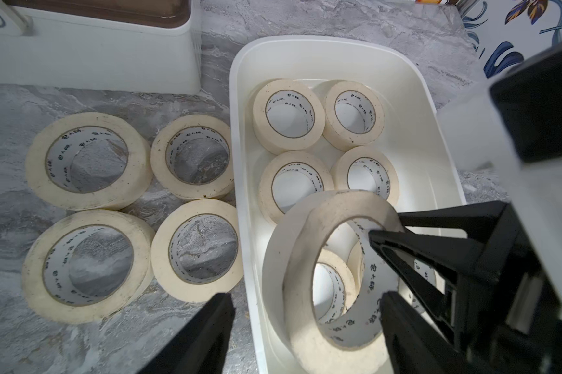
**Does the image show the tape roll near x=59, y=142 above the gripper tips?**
Yes

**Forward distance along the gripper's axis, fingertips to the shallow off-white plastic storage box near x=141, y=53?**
Approximately 227 millimetres

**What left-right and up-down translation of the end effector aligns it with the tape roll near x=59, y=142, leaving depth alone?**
Left by 296 millimetres / up by 10 millimetres

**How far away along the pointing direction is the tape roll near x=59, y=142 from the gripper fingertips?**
Approximately 190 millimetres

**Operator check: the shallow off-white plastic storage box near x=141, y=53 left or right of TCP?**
Left

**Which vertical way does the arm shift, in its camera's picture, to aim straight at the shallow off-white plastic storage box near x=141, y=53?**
Up

